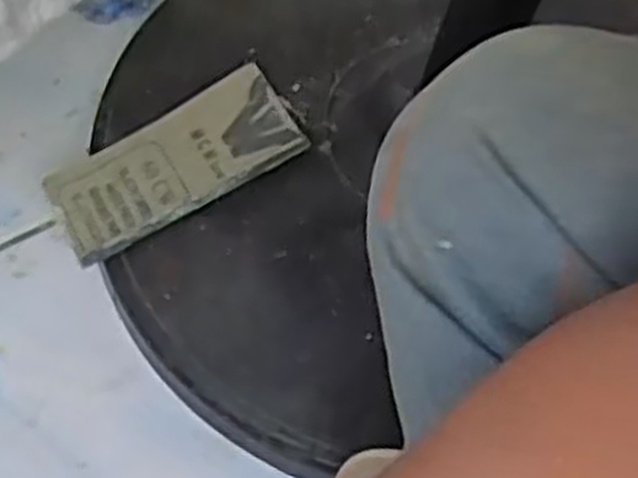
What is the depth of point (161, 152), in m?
0.499
